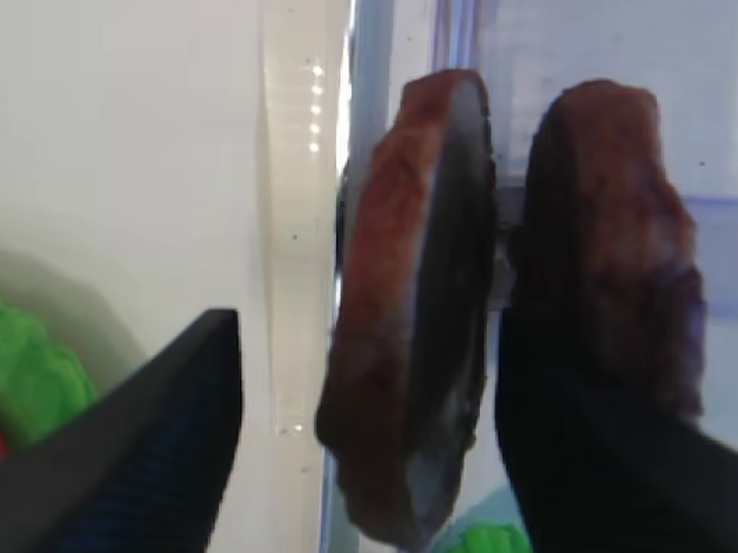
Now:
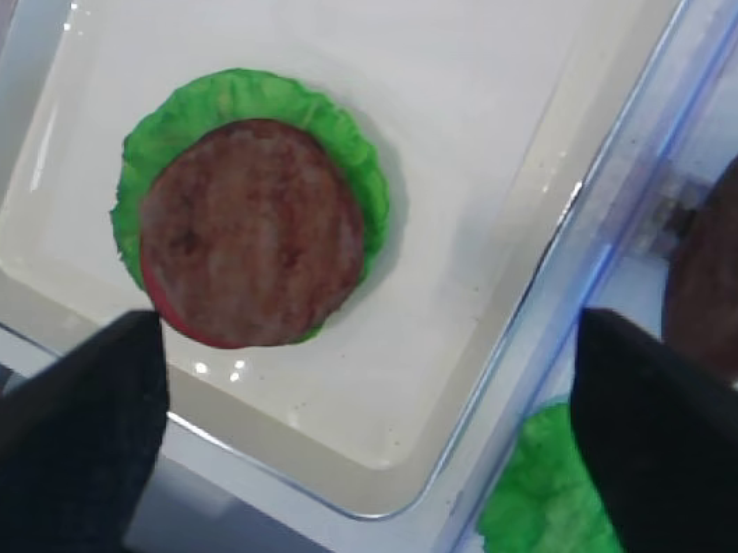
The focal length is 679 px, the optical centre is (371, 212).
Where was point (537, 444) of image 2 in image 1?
out of view
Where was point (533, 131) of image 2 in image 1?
[265, 197]
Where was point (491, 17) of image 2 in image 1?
[136, 61]
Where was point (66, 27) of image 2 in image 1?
out of view
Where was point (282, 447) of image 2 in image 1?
out of view
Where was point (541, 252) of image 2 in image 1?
hidden
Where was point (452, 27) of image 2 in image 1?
[90, 94]
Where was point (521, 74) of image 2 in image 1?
[212, 126]
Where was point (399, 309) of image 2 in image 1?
hidden
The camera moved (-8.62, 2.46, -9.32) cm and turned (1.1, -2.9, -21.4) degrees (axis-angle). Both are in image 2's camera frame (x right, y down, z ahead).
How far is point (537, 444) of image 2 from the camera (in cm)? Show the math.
In image 1: out of view, so can't triangulate
Estimated depth ≈ 29.3 cm
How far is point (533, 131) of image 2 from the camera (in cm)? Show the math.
In image 1: (265, 197)
Lens distortion: small
Corrected for the turn = (265, 197) rotated by (-1.1, 2.9, 21.4) degrees = (310, 179)
Disparity in x = 310 - 533 = -223 px
Pixels from centre = 310 - 371 = -61 px
Depth = (focal length · move right - pixels from centre · move ahead) / disparity = (679 · (-8.62) - (-61) · (-9.32)) / (-223) = (-5852.98 - 568.52) / (-223) = -6421.5 / (-223) = 28.8 cm
